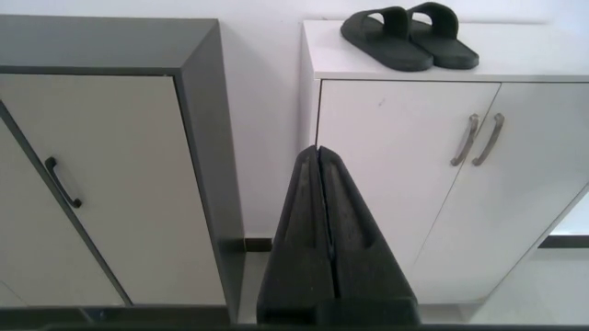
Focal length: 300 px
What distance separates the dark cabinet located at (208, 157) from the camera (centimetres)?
roughly 49.0 centimetres

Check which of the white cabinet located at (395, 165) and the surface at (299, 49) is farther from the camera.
the surface at (299, 49)

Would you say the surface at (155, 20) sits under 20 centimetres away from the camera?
no

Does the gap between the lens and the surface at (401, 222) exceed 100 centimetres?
no

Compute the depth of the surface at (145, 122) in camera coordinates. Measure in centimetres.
roughly 40.2 centimetres

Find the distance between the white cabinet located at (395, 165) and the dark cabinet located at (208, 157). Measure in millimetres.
roughly 296 millimetres

